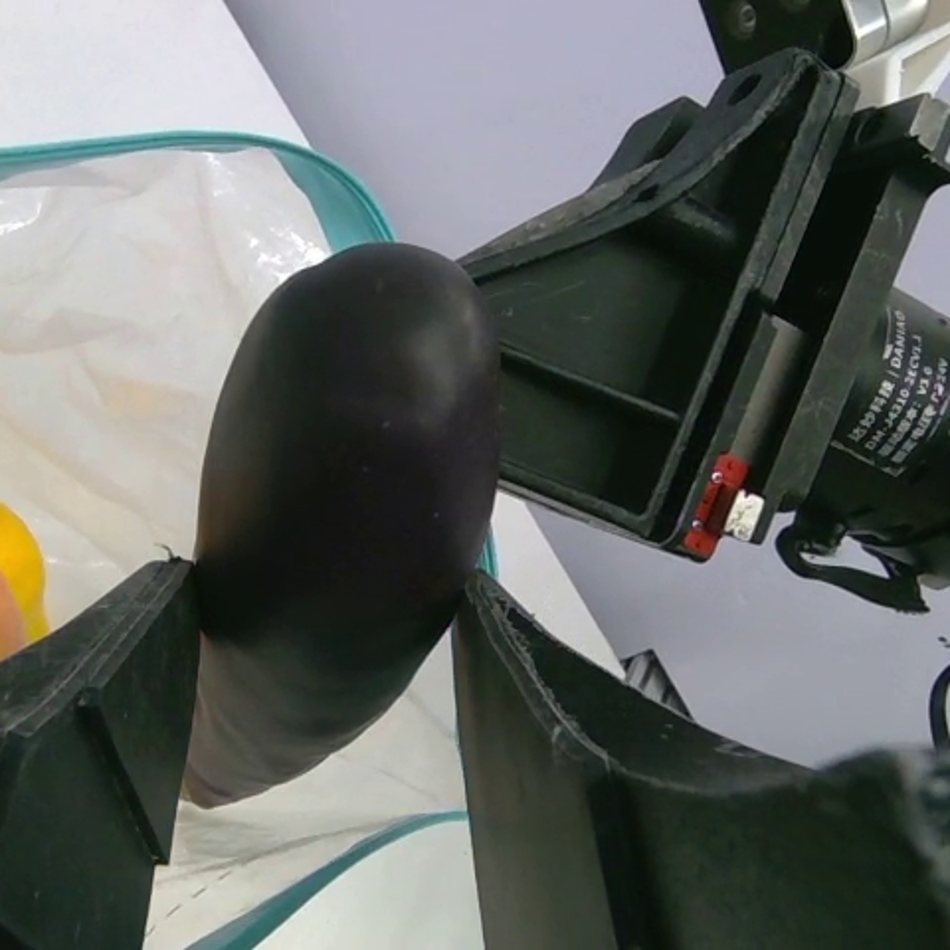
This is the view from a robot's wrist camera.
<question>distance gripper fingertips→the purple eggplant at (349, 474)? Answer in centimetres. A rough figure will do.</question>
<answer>4 centimeters.</answer>
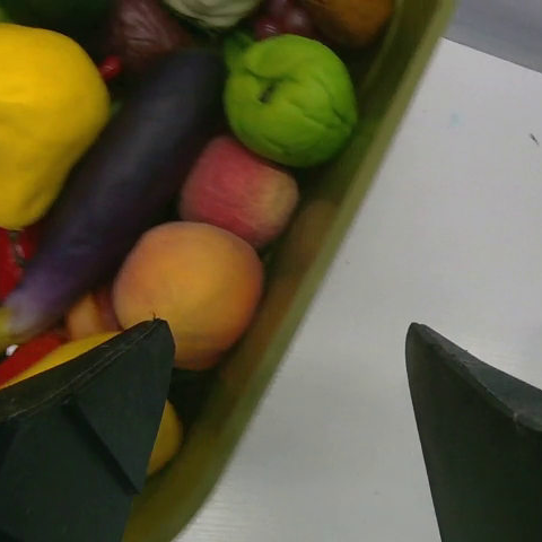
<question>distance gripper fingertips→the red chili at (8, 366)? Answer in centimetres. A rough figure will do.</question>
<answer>19 centimeters.</answer>
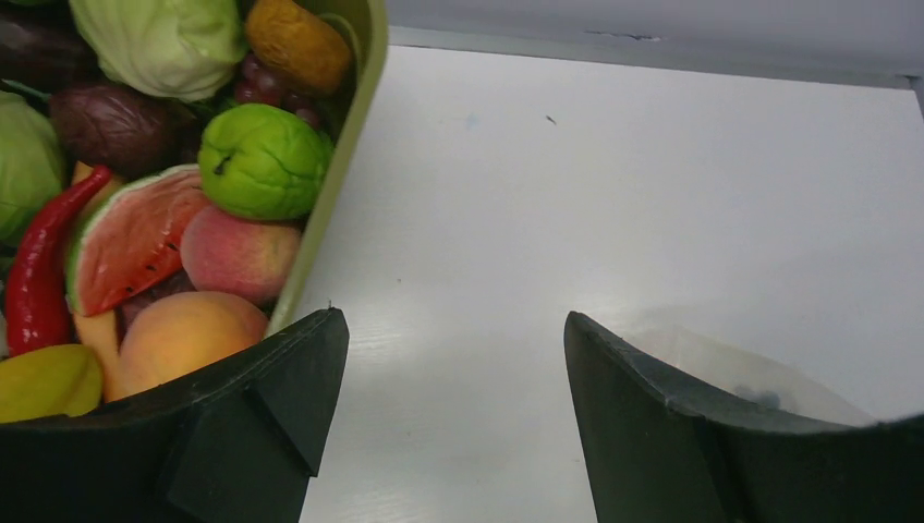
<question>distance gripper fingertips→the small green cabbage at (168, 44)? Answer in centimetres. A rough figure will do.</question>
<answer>25 centimeters.</answer>
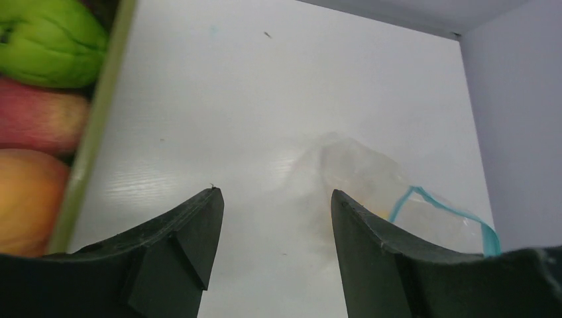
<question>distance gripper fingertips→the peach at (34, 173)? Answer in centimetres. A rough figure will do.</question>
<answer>16 centimeters.</answer>
